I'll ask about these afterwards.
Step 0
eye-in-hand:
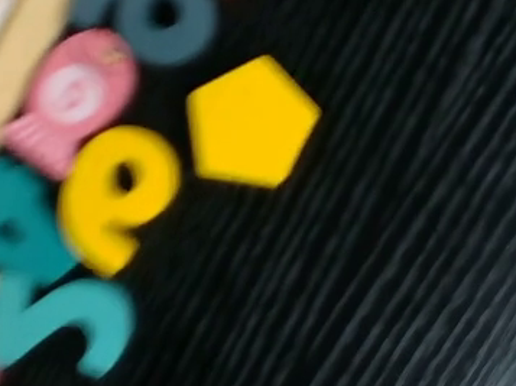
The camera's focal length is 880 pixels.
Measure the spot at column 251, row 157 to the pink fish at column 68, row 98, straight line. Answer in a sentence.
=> Taking depth into account, the spot at column 251, row 157 and the pink fish at column 68, row 98 are 5 centimeters apart.
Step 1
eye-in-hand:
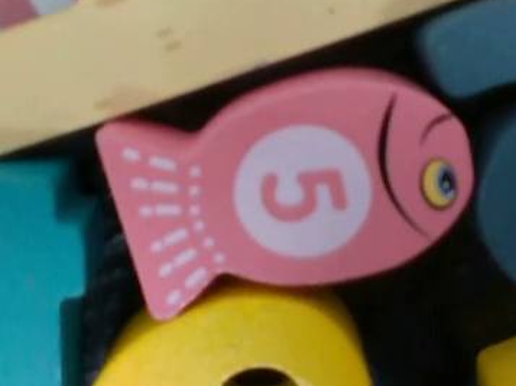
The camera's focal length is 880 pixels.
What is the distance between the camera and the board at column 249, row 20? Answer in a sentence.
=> Along the camera's viewing axis, the board at column 249, row 20 is 10 centimeters out.
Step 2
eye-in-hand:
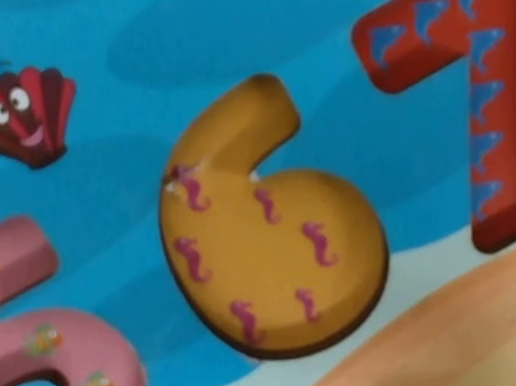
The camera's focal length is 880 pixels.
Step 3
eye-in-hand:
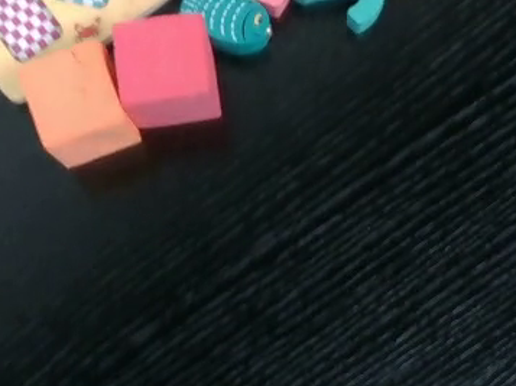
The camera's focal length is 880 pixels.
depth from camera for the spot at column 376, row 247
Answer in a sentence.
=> From the lens, the spot at column 376, row 247 is about 36 centimeters away.
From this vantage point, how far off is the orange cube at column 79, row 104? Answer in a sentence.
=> Along the camera's viewing axis, the orange cube at column 79, row 104 is 36 centimeters out.
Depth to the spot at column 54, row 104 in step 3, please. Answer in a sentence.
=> The distance between the camera and the spot at column 54, row 104 in step 3 comes out to 36 centimeters.
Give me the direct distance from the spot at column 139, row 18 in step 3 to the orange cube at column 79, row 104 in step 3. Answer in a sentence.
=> Going straight from the spot at column 139, row 18 in step 3 to the orange cube at column 79, row 104 in step 3 covers 6 centimeters.
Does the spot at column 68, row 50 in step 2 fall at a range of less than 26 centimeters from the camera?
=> yes
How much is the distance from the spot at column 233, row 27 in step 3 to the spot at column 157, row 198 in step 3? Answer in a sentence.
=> The segment joining the spot at column 233, row 27 in step 3 and the spot at column 157, row 198 in step 3 has a length of 8 centimeters.
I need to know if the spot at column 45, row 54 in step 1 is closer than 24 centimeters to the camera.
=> yes
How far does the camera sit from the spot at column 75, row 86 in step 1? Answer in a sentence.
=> The distance between the lens and the spot at column 75, row 86 in step 1 is 10 centimeters.
